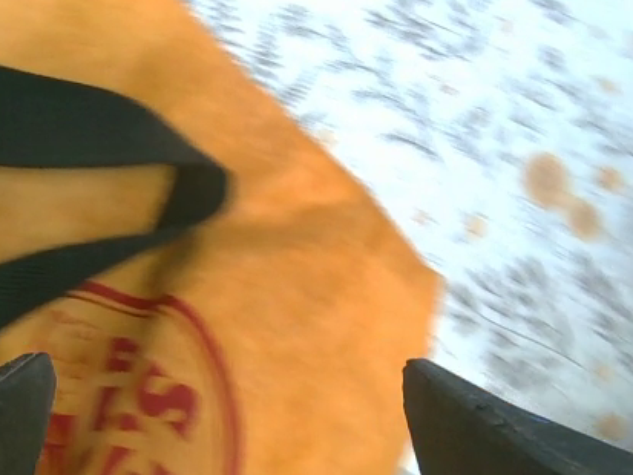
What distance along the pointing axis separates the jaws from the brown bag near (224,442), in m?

0.014 m

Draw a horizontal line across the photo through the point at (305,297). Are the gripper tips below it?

yes

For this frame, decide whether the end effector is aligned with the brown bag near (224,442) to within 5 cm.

no

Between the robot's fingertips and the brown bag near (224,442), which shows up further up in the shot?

the robot's fingertips

